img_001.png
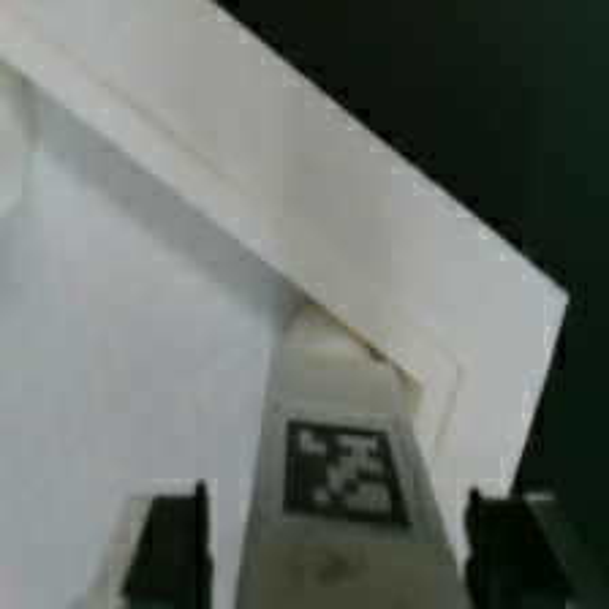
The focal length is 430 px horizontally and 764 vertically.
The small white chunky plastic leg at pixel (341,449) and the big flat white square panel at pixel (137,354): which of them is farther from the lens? the big flat white square panel
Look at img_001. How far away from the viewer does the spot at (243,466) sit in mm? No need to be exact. 145 mm
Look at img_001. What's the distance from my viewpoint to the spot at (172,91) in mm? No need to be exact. 104 mm
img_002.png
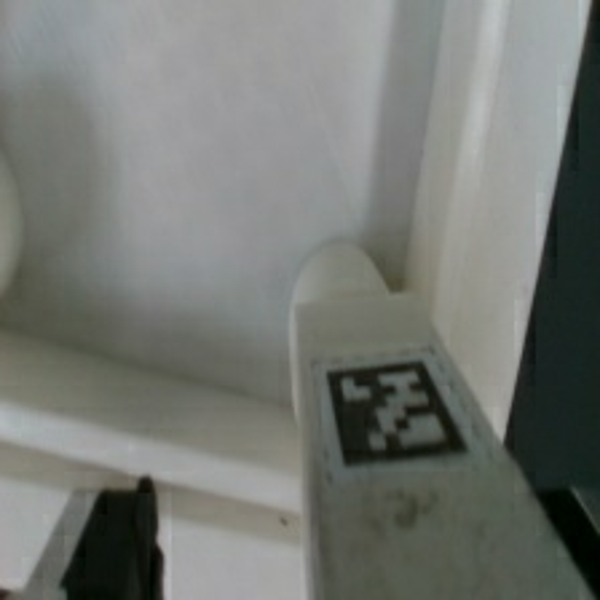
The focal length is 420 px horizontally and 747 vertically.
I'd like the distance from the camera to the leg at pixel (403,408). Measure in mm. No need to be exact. 80 mm
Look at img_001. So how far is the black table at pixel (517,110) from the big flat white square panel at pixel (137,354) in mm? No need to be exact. 127 mm
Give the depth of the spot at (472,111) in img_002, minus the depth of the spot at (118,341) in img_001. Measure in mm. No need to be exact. -32 mm
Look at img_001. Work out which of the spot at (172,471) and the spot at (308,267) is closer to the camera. the spot at (308,267)
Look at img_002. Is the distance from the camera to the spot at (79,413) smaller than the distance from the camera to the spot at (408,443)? no
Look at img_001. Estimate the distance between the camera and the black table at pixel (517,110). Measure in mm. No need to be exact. 130 mm
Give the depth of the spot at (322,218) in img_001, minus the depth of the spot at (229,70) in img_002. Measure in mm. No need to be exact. -21 mm
